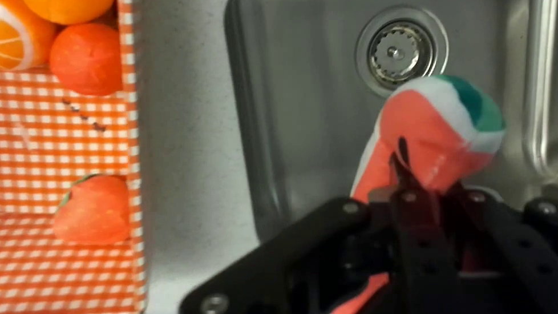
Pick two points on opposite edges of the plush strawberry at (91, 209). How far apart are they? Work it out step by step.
Actual size ≈ 5.0 cm
Endpoints: (91, 175), (91, 244)
Apparent size = 244 − 175 = 69 px
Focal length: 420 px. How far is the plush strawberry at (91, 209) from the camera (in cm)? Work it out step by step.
Distance = focal length × actual size ÷ apparent size = 420 × 5.0 ÷ 69 = 30.4 cm
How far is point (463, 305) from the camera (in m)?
0.077
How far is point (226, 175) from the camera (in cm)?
36.2
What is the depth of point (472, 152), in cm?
13.7
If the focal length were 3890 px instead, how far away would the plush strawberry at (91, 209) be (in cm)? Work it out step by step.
Distance = focal length × actual size ÷ apparent size = 3890 × 5.0 ÷ 69 = 281.9 cm
